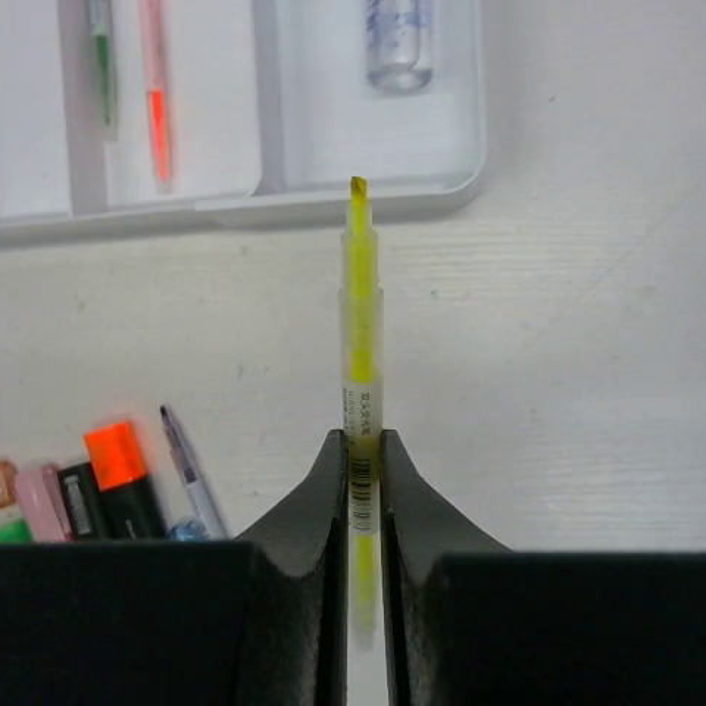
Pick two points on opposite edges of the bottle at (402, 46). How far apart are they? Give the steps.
Actual span ≈ 3.1 cm
Opposite edges: (366, 46), (431, 46)
Apparent span = 431 - 366 = 65 px
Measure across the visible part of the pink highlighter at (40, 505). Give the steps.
Actual span ≈ 2.2 cm
Opposite edges: (22, 509), (60, 502)
Apparent span = sqrt((60 - 22)^2 + (509 - 502)^2) = 39 px
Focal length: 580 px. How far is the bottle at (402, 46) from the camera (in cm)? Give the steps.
Depth = focal length * actual span / apparent span = 580 * 3.1 / 65 = 27.7 cm
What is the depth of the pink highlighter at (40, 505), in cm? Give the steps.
Depth = focal length * actual span / apparent span = 580 * 2.2 / 39 = 32.7 cm
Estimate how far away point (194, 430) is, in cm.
32.1
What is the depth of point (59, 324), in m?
0.33
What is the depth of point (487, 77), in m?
0.29
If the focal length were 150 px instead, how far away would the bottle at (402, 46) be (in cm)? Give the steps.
Depth = focal length * actual span / apparent span = 150 * 3.1 / 65 = 7.2 cm
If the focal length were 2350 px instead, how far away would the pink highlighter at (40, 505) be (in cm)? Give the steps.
Depth = focal length * actual span / apparent span = 2350 * 2.2 / 39 = 132.6 cm
